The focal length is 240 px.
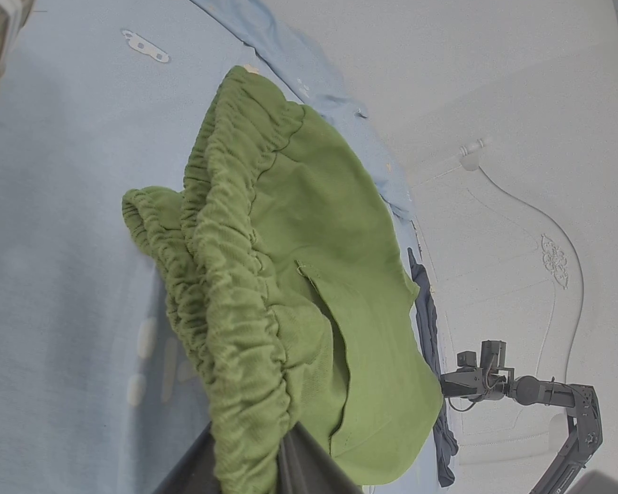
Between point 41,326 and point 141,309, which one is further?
point 141,309

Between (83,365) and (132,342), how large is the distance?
21 millimetres

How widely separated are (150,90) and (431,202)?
132.7 cm

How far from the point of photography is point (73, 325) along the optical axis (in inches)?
2.21

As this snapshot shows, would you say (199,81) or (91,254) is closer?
(91,254)

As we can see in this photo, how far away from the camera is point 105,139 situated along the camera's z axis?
0.095m

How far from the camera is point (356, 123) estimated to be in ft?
2.043

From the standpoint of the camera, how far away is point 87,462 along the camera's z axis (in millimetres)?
38

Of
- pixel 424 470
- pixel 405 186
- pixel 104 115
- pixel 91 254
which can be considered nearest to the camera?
pixel 91 254

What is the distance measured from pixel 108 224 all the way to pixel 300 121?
3.66 inches

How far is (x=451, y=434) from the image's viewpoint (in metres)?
0.591

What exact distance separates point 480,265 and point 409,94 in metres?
1.177

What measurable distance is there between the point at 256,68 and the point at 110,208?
1.208 feet

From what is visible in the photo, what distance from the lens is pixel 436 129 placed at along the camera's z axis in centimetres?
147.0

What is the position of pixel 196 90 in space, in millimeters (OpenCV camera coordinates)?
(-90, -141, 184)

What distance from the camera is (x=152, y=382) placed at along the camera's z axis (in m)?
0.071

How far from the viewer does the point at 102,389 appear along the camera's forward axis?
55mm

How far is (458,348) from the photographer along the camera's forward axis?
0.878 metres

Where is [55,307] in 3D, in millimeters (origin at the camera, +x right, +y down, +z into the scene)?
(-85, 17, 53)

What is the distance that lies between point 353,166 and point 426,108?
189.6 cm

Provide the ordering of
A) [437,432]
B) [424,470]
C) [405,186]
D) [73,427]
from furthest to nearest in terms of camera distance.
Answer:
[405,186], [437,432], [424,470], [73,427]

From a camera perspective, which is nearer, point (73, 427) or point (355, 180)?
point (73, 427)

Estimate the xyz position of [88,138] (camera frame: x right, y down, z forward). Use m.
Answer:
(-0.103, -0.060, 0.086)
